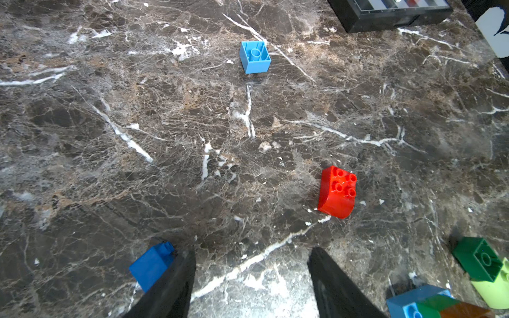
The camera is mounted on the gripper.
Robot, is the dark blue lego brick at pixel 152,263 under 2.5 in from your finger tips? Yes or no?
no
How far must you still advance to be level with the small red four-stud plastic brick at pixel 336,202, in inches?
3.5
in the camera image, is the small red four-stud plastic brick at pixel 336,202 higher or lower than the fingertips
higher
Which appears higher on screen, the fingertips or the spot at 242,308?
the fingertips
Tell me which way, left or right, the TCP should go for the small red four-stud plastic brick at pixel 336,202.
right
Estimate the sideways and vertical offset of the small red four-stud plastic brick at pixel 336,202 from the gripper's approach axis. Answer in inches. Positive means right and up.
3.7, -1.7
